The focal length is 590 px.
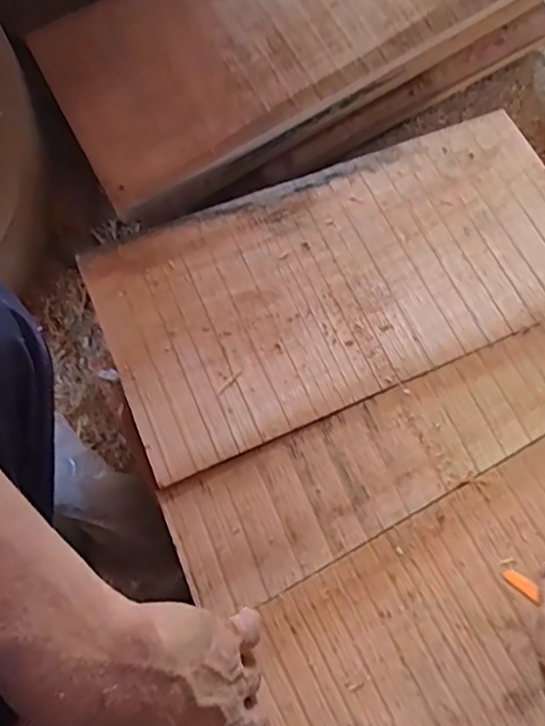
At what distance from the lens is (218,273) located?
59.3cm

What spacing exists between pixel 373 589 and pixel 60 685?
1.045 feet

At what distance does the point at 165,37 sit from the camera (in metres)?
0.675

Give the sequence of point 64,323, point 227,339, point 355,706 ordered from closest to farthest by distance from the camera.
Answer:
point 355,706, point 227,339, point 64,323

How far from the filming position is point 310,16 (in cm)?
67.9

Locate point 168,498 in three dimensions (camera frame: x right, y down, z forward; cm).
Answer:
(-9.0, 11.7, 53.0)

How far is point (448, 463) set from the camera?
540 millimetres

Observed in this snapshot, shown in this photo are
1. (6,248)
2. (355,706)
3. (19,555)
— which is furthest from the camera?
(6,248)

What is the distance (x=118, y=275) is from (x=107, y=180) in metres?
0.133

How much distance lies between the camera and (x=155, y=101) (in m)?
0.669

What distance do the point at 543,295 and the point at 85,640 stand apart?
0.529 metres

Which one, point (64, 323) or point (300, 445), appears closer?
point (300, 445)

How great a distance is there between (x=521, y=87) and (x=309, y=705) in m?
0.812

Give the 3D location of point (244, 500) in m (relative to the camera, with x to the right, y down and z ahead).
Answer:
(-0.024, 0.120, 0.532)

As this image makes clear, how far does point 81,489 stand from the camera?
1.942ft

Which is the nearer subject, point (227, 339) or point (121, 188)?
point (227, 339)

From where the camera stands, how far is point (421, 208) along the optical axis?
62.3cm

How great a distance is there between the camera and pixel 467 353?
57.2 centimetres

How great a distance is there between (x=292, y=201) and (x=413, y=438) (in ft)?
0.908

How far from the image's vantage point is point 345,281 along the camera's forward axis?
0.594m

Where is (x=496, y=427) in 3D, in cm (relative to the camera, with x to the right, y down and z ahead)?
(21.0, 5.9, 55.0)

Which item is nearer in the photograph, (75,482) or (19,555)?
(19,555)

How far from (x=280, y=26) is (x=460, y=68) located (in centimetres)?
25.7
